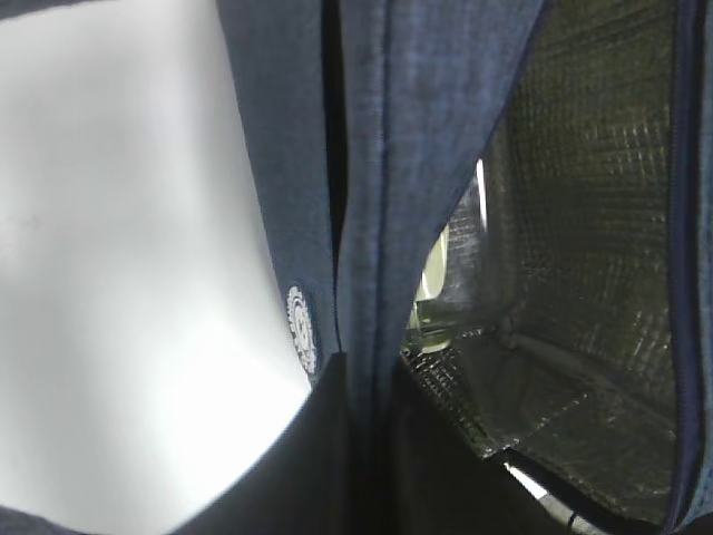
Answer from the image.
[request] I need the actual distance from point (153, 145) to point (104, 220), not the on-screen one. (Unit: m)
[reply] Roughly 0.04 m.
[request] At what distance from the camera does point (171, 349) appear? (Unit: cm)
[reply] It's roughly 24 cm from the lens.
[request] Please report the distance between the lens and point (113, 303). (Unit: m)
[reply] Point (113, 303) sits about 0.22 m away.
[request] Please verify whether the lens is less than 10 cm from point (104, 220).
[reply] No.
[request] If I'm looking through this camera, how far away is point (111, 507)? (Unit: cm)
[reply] Approximately 23 cm.
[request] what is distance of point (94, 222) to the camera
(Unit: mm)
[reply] That's 217 mm.
